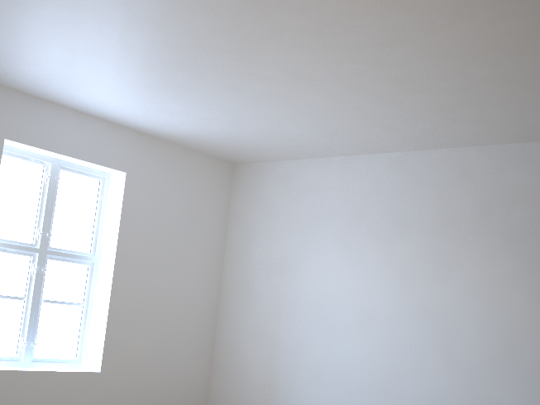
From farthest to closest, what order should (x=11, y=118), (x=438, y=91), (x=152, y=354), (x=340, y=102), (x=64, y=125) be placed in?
1. (x=152, y=354)
2. (x=64, y=125)
3. (x=11, y=118)
4. (x=340, y=102)
5. (x=438, y=91)

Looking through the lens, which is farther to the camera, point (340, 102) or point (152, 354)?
point (152, 354)

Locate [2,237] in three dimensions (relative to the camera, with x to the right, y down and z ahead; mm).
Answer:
(-2103, 276, 5621)

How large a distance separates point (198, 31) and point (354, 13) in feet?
2.90

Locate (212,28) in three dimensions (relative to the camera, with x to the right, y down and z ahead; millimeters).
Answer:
(-311, -932, 3926)

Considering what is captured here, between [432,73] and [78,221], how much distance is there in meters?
3.31

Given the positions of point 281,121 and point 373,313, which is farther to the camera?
point 373,313

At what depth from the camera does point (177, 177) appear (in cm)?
678

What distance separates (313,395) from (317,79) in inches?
117

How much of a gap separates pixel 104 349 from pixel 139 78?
8.02ft

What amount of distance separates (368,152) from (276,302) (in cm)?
160

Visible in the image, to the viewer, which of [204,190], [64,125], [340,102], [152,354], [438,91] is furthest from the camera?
[204,190]

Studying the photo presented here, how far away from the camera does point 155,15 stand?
150 inches

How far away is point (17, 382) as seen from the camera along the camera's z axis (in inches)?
214

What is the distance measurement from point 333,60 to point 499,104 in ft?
3.99

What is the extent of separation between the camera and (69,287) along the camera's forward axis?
20.0ft

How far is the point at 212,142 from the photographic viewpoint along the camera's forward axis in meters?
6.56

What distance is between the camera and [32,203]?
19.2 ft

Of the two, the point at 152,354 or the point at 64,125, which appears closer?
the point at 64,125

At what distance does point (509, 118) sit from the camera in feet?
16.6

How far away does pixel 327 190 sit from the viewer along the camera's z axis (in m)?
6.64

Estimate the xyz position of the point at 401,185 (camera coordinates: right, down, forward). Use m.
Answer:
(1.08, -0.14, 6.18)

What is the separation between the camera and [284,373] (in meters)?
6.55
